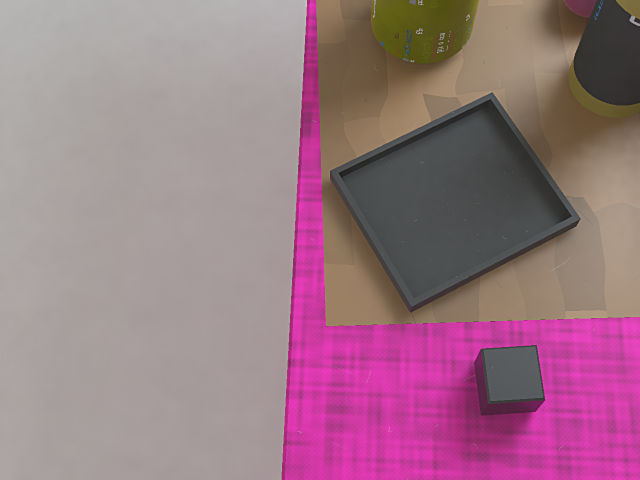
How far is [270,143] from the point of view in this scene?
1398mm

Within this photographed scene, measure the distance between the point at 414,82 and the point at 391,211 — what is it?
3.64 inches

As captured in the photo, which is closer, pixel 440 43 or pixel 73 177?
pixel 440 43

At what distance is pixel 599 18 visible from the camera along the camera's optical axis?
1.804ft

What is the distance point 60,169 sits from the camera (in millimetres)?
1387

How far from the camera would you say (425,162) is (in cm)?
59.6

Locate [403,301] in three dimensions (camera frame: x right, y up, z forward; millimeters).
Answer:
(48, -35, 565)

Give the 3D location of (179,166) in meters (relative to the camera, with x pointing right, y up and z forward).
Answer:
(-0.199, 0.104, 1.386)

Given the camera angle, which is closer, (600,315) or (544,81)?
(600,315)

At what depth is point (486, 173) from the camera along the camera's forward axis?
1.945ft

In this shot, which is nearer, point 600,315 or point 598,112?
point 600,315

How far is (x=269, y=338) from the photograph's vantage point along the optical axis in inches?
50.66

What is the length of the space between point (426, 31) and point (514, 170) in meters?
0.10

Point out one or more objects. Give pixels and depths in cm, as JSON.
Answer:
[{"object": "tray", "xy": [453, 200], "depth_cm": 58.6}]

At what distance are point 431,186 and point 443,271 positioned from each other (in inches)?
2.16

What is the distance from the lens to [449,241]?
1.890 ft

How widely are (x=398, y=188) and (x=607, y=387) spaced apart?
166 millimetres

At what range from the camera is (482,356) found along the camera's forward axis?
0.52 m
